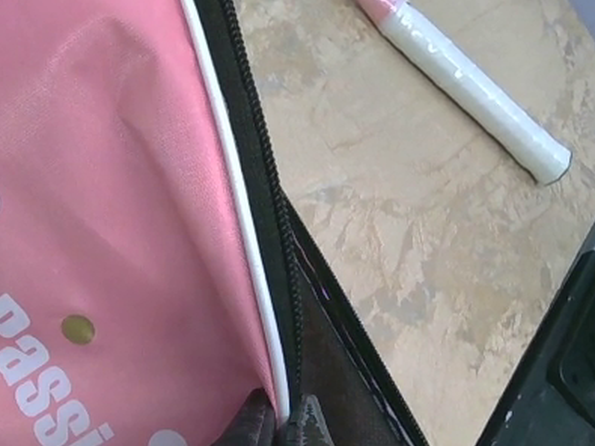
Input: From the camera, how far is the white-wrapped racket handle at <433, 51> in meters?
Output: 0.383 metres
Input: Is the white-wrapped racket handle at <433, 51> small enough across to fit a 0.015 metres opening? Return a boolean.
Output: False
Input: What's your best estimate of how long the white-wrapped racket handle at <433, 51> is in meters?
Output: 0.164 metres
